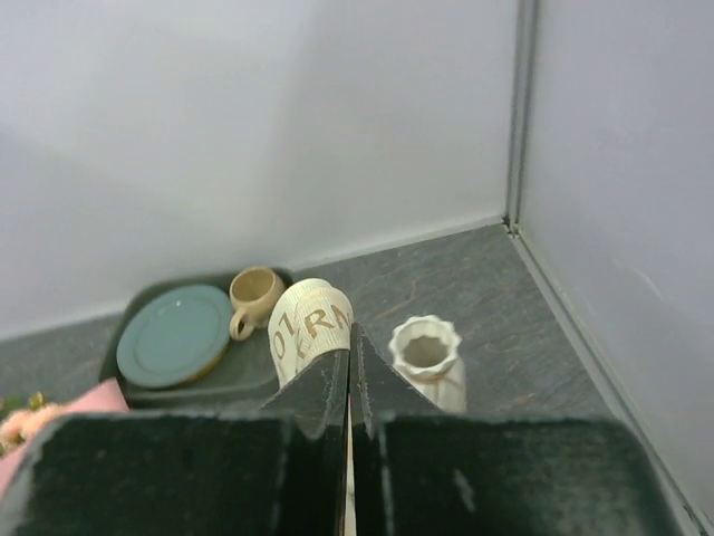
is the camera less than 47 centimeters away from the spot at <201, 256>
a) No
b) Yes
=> a)
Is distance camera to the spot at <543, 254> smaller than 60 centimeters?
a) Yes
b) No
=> b)
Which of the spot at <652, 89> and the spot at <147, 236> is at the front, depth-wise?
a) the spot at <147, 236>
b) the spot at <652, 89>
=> b)
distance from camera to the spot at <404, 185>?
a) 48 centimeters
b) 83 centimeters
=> b)
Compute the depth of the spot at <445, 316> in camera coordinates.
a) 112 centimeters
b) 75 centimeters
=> b)
